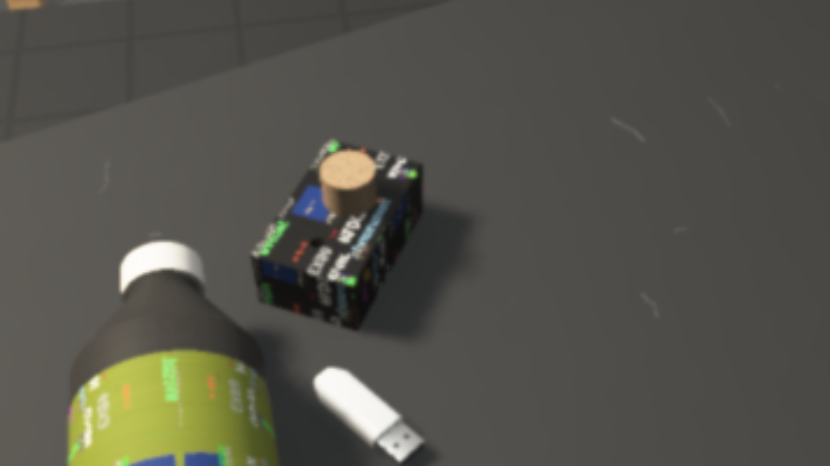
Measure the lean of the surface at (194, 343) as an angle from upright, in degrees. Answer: 67
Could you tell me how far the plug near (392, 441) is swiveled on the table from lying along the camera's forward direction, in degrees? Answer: 44
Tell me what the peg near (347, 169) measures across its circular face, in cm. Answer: 2.2
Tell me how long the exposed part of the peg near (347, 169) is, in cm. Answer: 1.6
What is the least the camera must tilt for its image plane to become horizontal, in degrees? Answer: 43
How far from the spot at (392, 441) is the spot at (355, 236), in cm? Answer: 8.5
